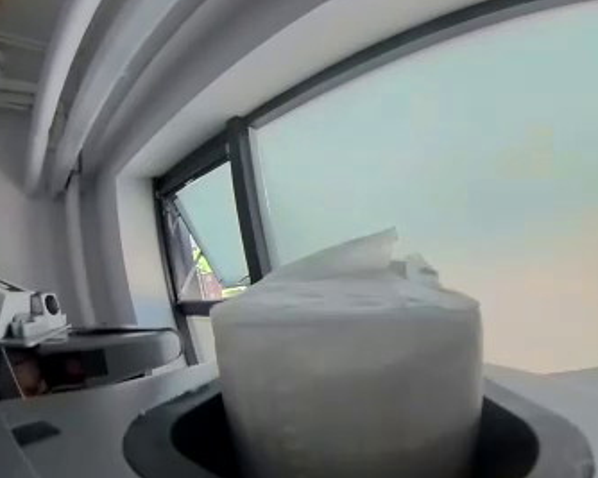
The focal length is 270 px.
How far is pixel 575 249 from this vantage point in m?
0.522

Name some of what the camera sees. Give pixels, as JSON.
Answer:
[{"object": "packet", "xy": [350, 405]}]

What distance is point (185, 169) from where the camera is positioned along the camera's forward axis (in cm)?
150.1

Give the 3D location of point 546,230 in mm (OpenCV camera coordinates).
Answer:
(699, -21, 572)

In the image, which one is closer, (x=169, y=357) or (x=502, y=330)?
(x=169, y=357)

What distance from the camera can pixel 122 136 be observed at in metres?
1.454

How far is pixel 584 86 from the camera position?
1.423 feet

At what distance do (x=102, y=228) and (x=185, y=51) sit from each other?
1.473 metres

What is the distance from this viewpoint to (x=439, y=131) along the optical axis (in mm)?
736

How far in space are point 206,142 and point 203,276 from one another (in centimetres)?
91.1

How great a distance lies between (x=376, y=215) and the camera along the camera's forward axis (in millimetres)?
913

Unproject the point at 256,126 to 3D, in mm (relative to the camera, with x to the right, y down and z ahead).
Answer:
(-202, -508, 1191)

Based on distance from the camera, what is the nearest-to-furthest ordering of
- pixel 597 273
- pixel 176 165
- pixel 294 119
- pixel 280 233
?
pixel 597 273, pixel 294 119, pixel 280 233, pixel 176 165

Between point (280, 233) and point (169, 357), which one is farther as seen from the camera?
point (280, 233)

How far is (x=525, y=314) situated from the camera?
0.632m

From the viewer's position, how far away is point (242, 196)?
3.933 feet

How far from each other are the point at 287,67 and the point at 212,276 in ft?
4.520

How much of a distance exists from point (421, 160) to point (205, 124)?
3.100ft
